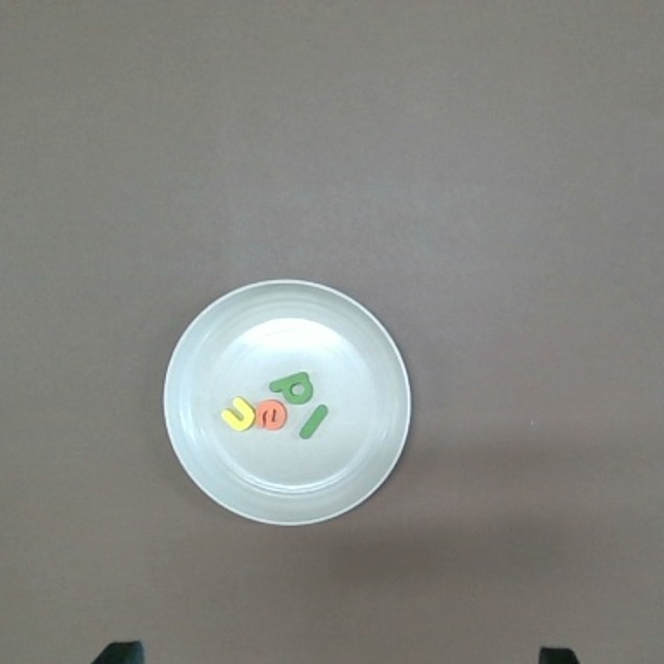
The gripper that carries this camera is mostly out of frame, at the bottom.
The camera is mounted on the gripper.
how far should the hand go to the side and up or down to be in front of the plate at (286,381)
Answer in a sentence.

To aim the arm at the plate at (286,381), jog it 73 mm left and 44 mm up.

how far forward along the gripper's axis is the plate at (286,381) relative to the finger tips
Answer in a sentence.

To be level with the plate at (286,381), the gripper must still advance 398 mm.

